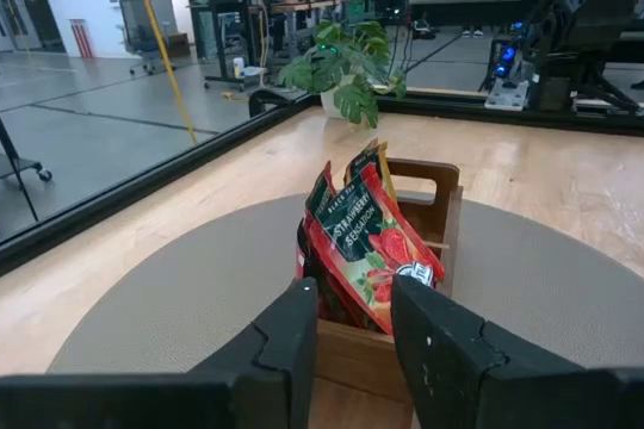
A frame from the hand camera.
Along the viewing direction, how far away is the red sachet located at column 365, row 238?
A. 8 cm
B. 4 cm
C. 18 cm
C

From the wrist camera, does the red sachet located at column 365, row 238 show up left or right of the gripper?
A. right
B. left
A

